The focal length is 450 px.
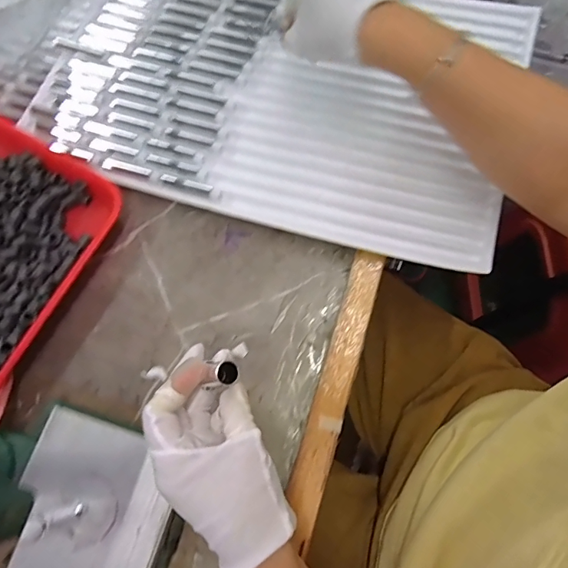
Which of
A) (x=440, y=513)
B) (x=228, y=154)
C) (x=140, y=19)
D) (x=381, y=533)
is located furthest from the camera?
(x=140, y=19)

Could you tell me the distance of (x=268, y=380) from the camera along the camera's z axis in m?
0.413

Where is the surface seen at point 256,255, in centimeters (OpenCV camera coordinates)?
(-2.7, -2.9, 45.7)

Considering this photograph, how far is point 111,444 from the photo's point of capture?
1.219 ft

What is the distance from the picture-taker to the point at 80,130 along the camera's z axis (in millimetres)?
480

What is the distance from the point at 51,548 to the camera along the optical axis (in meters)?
0.342

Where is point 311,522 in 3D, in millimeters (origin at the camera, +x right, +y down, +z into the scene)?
(22, 190, 363)

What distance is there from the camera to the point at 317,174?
45.6cm

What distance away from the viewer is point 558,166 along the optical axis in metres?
0.324

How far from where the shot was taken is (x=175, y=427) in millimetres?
298

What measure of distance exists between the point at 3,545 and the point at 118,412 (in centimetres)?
24.8

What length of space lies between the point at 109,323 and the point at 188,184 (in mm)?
154

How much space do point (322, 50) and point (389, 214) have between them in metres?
0.156

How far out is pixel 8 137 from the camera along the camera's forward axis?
0.453m

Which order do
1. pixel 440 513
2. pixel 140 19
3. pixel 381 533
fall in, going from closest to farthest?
pixel 440 513 → pixel 381 533 → pixel 140 19

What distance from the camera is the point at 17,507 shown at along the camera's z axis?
178 mm

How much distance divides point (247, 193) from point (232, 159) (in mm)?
45

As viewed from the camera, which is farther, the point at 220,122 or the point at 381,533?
the point at 220,122

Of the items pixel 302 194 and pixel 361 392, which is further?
pixel 361 392

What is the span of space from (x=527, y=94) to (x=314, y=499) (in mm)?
355

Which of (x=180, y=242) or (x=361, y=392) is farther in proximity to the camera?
(x=361, y=392)

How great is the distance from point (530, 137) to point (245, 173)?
0.260m

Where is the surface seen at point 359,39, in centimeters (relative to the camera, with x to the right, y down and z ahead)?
(6.0, -19.3, 35.2)
